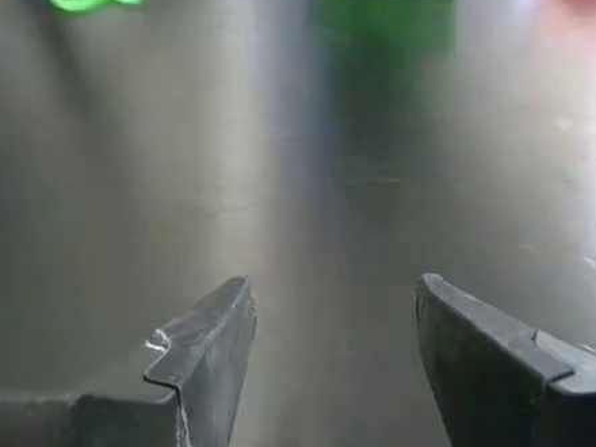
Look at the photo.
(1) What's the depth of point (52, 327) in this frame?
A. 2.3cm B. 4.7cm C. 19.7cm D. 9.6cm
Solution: C
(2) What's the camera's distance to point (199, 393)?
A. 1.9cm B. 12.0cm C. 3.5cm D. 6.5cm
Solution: D
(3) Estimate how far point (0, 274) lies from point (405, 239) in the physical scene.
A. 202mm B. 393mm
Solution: A
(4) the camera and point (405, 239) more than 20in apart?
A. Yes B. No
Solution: B
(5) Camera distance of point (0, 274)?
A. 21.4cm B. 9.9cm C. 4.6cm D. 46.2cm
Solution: A
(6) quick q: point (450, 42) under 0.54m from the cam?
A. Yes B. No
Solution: A
